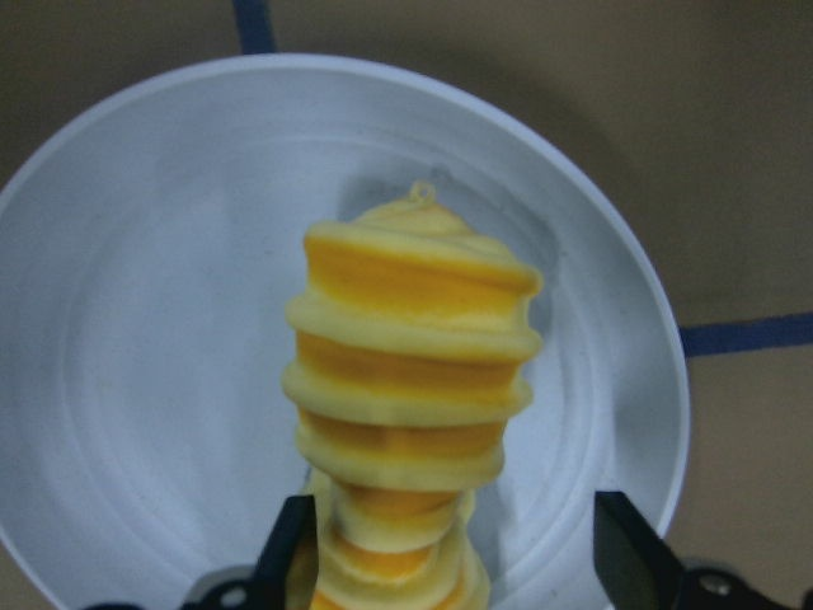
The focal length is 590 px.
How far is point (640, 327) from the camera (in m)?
0.151
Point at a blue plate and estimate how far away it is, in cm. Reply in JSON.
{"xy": [153, 317], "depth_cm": 17.9}
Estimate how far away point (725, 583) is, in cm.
10.4
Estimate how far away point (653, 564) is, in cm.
11.5
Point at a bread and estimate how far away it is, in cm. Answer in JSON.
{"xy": [407, 369], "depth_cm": 12.8}
